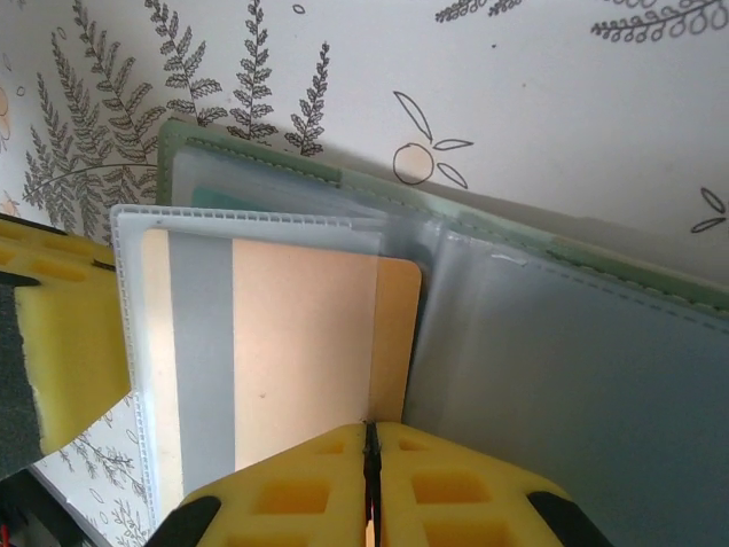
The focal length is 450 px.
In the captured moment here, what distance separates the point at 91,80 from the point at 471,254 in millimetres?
130

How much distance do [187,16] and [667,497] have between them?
0.141 m

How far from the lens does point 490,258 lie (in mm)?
79

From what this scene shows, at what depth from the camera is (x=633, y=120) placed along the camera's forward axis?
0.065m

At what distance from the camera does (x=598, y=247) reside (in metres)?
0.071

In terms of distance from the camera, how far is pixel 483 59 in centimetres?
7.4

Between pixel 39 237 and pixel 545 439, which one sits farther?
pixel 39 237

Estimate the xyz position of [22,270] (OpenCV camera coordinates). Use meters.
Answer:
(-0.067, -0.001, 0.087)

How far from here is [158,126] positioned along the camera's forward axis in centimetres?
12.4

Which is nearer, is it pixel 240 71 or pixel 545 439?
pixel 545 439

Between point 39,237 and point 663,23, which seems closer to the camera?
point 663,23

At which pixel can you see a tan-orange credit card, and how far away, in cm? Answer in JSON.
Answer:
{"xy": [300, 343], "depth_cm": 9.3}

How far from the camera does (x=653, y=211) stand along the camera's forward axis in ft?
0.216

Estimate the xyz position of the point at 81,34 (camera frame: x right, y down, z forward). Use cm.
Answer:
(-8.5, -7.2, 13.4)

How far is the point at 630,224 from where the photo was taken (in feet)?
0.223

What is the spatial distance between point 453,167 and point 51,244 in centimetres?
9.8

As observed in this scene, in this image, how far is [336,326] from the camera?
0.295ft

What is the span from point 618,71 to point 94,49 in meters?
0.141
